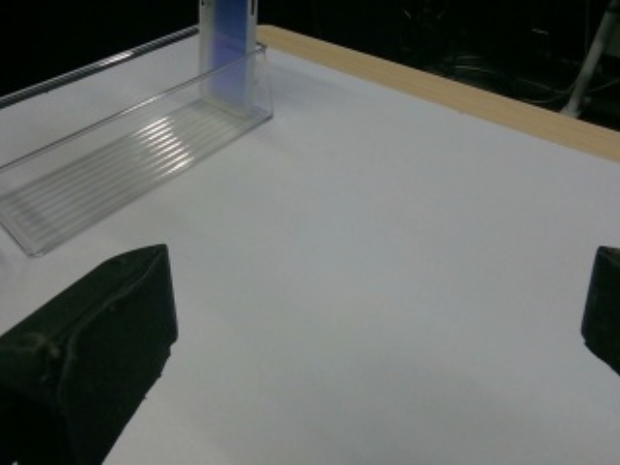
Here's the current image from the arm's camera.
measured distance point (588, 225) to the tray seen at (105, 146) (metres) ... 0.424
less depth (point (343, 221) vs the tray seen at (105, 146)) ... point (343, 221)
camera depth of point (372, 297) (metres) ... 0.272
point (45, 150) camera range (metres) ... 0.285
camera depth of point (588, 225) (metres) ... 0.300
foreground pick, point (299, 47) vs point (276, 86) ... point (276, 86)
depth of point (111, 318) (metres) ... 0.067
